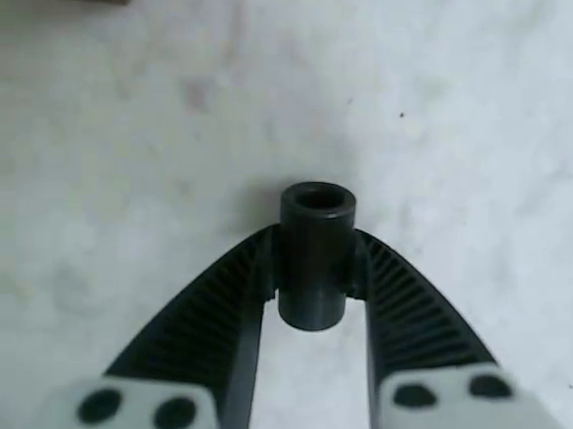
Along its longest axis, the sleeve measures 3.9 cm.
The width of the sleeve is 2.0 cm.
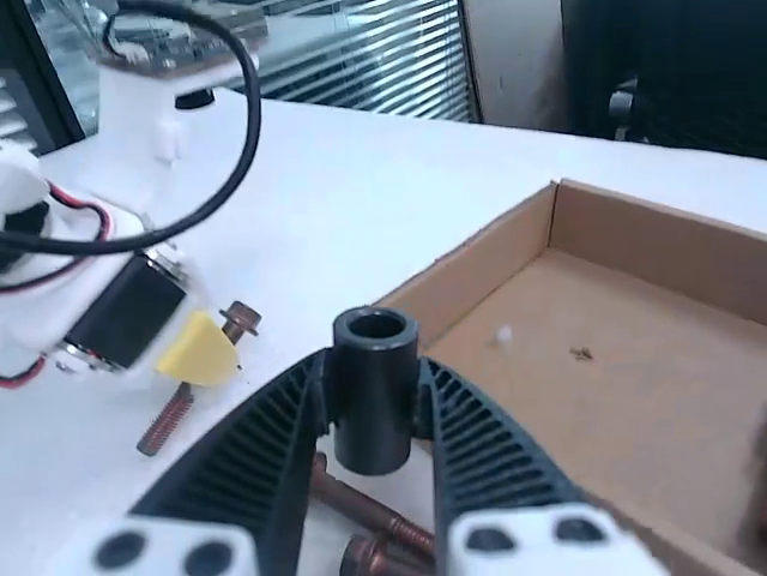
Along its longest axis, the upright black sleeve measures 3.8 cm.
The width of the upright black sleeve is 2.1 cm.
